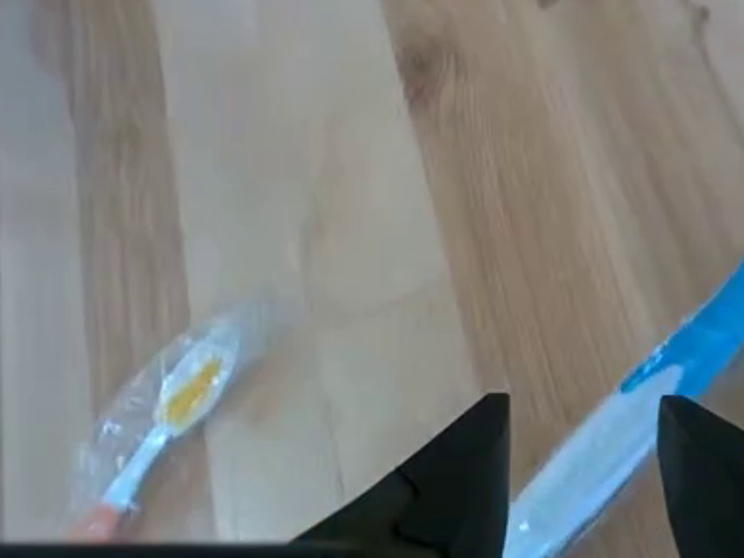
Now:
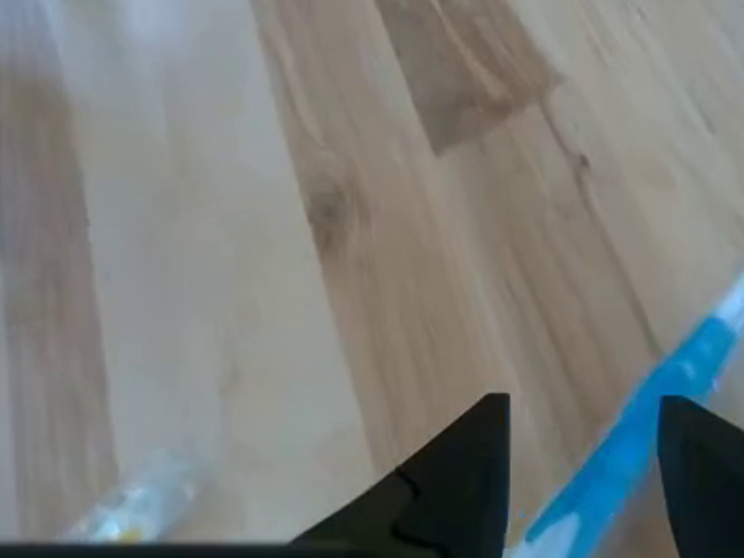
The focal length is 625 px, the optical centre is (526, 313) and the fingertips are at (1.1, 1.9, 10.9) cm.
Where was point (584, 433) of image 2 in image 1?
[690, 289]
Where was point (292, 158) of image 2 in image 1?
[383, 4]
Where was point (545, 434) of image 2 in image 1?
[647, 288]
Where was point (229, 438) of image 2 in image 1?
[308, 285]
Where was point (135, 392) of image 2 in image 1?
[210, 240]
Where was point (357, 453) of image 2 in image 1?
[443, 300]
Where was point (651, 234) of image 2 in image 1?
out of view
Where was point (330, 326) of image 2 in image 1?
[419, 179]
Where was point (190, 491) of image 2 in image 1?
[268, 332]
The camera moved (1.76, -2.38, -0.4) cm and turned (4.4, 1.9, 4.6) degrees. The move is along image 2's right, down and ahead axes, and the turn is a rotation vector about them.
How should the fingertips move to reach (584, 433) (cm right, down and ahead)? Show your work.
Match in image 1: (690, 289)
Lens distortion: small
Corrected for the turn = (690, 289) rotated by (-4.4, -1.9, -4.6) degrees = (667, 325)
Disparity in y = 325 − 433 = -108 px
Pixels from centre = 325 − 313 = 12 px
Depth = (focal length × move down − pixels from centre × move ahead) / disparity = (625 × (-2.38) − 12 × (-0.4)) / (-108) = (-1487.5 − (-4.8)) / (-108) = -1482.7 / (-108) = 13.7 cm
Right of the camera = (x − centre x) × depth / focal length = (584 − 526) × 13.7 / 625 = 1.3 cm
Down from the camera = (y − centre y) × depth / focal length = (433 − 313) × 13.7 / 625 = 2.6 cm
From the fingertips = (right, down, depth) − fingertips = (1.3, 2.6, 13.7) − (1.1, 1.9, 10.9) = (0.2, 0.7, 2.8) cm
If I closed now, would that point be between the fingertips? no
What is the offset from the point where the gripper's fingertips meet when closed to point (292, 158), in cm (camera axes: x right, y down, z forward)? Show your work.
Match in image 1: (383, 4)
Lens distortion: small
Corrected for the turn = (383, 4) rotated by (-4.4, -1.9, -4.6) degrees = (344, 72)
Disparity in y = 72 − 158 = -86 px
Pixels from centre = 72 − 313 = -241 px
Depth = (focal length × move down − pixels from centre × move ahead) / disparity = (625 × (-2.38) − (-241) × (-0.4)) / (-86) = (-1487.5 − 96.4) / (-86) = -1583.9 / (-86) = 18.4 cm
Right of the camera = (x − centre x) × depth / focal length = (292 − 526) × 18.4 / 625 = -6.9 cm
Down from the camera = (y − centre y) × depth / focal length = (158 − 313) × 18.4 / 625 = -4.6 cm
From the fingertips = (right, down, depth) − fingertips = (-6.9, -4.6, 18.4) − (1.1, 1.9, 10.9) = (-8.0, -6.5, 7.5) cm
If I closed now, would that point be between the fingertips? no
